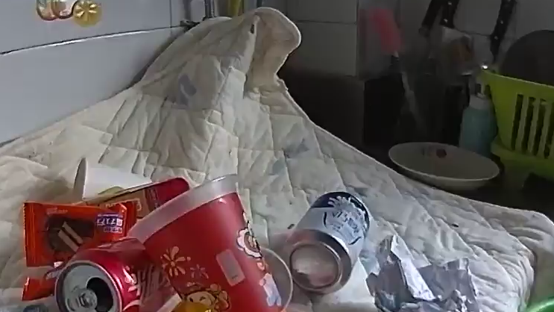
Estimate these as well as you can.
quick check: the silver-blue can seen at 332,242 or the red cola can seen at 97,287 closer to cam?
the red cola can
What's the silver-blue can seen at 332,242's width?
6.2 centimeters
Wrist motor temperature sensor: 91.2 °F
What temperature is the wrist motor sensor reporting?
91.2 °F
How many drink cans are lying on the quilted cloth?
There are two drink cans on the quilted cloth.
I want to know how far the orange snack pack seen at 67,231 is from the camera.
41.3 centimeters
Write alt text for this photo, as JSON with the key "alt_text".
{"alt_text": "Drink cans, a red cup, snack packaging and crumpled foil on a pale quilted cloth, with kitchen items in the background"}
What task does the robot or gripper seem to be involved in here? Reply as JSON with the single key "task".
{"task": "probably picking up or sorting empty cans, wrappers and other litter"}
